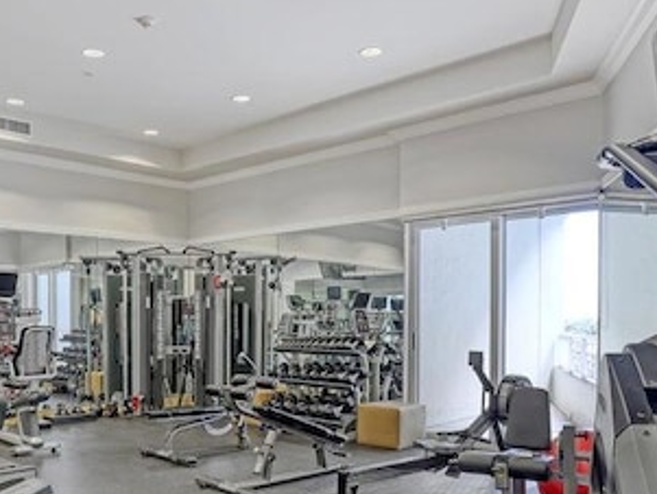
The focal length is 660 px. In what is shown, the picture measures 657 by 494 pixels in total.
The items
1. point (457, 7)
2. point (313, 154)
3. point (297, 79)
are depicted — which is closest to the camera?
point (457, 7)

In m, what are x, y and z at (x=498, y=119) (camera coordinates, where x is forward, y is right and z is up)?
(6.79, 1.54, 1.17)

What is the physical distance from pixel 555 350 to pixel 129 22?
5.90 meters

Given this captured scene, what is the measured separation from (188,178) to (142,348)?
8.47 feet

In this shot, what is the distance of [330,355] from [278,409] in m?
1.30

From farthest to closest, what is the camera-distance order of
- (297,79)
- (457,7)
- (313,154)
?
(313,154) → (297,79) → (457,7)

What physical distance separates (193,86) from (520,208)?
3.38 m

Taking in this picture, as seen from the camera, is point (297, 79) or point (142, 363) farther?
point (142, 363)

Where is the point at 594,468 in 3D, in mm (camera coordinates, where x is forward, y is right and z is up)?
(2249, 847, -728)

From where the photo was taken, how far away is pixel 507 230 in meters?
6.91

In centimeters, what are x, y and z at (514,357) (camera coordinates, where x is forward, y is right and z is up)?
(718, 187, -117)

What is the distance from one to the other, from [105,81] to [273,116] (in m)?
2.12

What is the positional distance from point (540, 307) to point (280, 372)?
2.91m

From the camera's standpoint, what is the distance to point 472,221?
7.13 meters

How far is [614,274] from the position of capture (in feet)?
16.0

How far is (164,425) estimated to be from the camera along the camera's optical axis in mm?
7651

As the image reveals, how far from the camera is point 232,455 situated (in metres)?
6.10

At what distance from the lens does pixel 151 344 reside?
8.50 m

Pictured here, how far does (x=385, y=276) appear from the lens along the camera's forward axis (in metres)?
7.95

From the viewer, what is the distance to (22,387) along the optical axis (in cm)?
616

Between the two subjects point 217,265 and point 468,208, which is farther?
point 217,265

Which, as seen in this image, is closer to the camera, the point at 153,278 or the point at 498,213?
the point at 498,213

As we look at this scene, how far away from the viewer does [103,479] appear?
5.06 m
